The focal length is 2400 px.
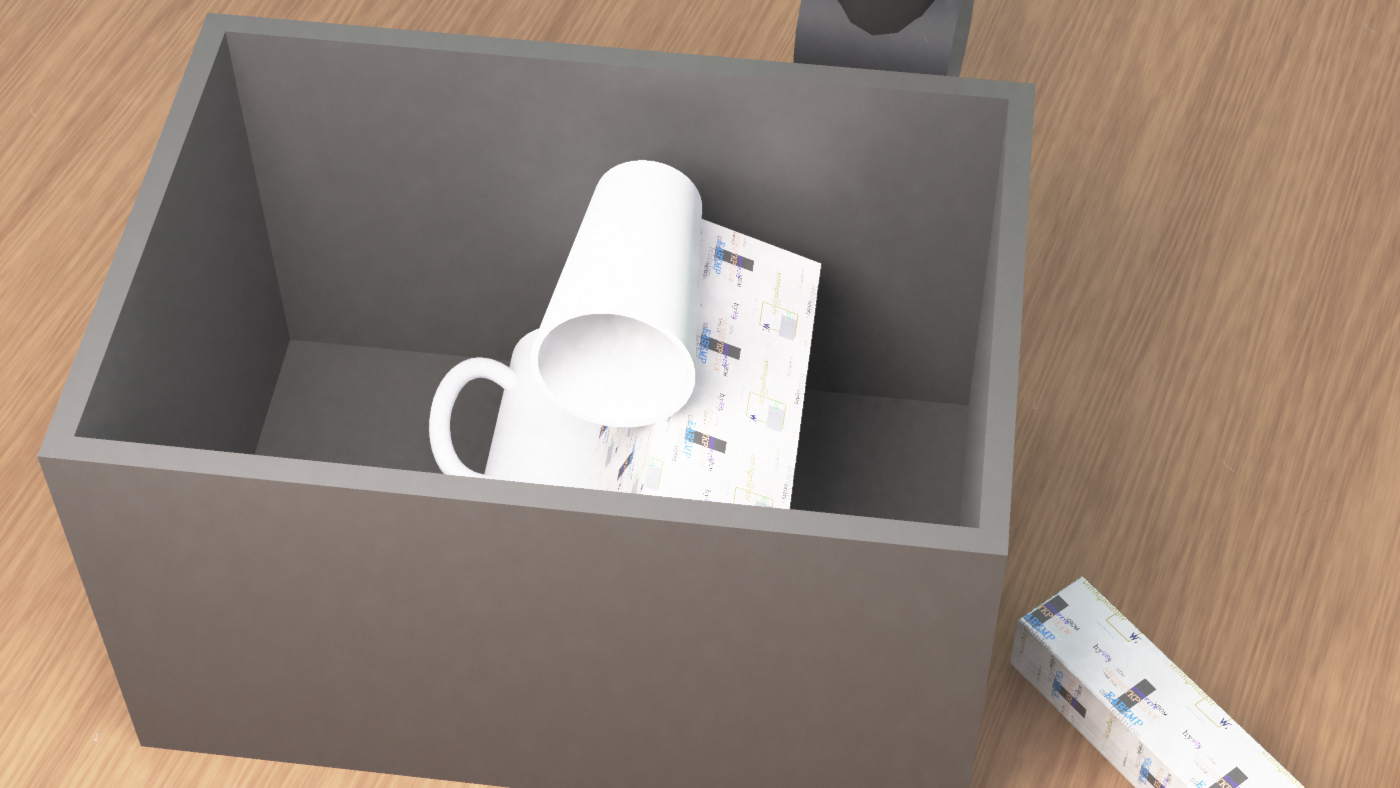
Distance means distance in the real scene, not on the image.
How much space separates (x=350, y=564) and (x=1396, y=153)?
2.253ft

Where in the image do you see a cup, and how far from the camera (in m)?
[633,278], 1.017 m

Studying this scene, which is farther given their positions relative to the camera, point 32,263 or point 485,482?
point 32,263

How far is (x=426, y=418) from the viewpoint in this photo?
4.036 feet

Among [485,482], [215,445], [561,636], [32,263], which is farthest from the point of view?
[32,263]

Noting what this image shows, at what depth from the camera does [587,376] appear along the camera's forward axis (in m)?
1.06

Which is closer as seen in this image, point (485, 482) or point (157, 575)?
point (485, 482)

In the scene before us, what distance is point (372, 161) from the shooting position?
3.774 ft

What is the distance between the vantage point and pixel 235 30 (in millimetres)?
1096

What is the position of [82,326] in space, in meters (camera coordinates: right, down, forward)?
(-0.328, -0.036, 1.275)

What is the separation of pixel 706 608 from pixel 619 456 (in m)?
0.14

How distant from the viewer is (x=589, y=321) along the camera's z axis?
42.35 inches

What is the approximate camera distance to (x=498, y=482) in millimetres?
932

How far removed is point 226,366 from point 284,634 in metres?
0.18

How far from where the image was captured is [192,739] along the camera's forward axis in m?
1.10

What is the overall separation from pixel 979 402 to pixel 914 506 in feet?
0.47

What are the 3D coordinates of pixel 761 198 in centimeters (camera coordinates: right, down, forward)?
(2.9, -9.3, 113.5)

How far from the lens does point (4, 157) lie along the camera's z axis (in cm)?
135.4
